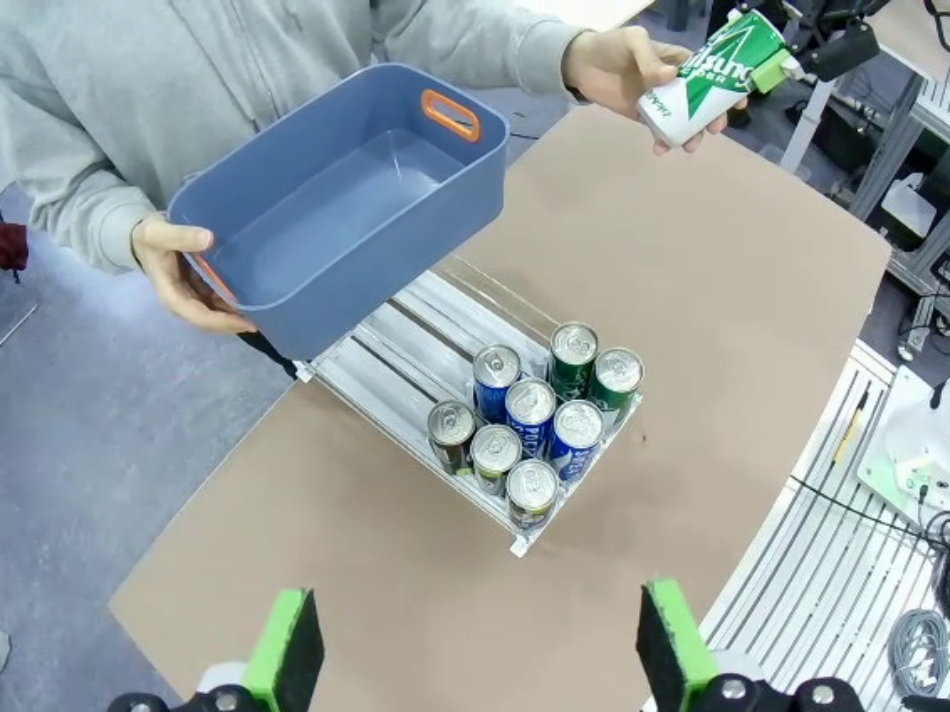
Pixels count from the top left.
width (the blue can at <576, 424>) (meters) = 0.047
the green can at <573, 345> depth from viewpoint (meters) = 0.630
the smooth blue plastic bin camera range (meters) = 0.592
